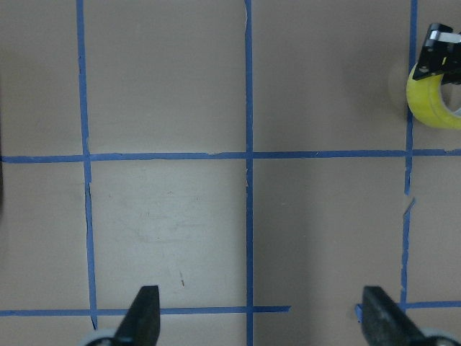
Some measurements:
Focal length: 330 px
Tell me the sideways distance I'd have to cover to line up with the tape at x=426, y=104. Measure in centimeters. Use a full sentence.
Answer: The TCP must translate sideways to align with the tape at x=426, y=104, by 23.5 centimetres right.
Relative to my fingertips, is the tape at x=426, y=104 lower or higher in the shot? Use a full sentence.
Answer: In the shot, the tape at x=426, y=104 appears higher than the fingertips.
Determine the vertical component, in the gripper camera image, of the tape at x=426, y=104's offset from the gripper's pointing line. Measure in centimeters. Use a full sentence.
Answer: In the end effector frame, the vertical misalignment between the approach axis and the tape at x=426, y=104 is 11.7 centimetres up.
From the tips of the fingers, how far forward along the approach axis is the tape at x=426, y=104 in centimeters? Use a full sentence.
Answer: Projected onto the approach axis, the distance from the fingertips to the tape at x=426, y=104 comes to 28.5 centimetres.
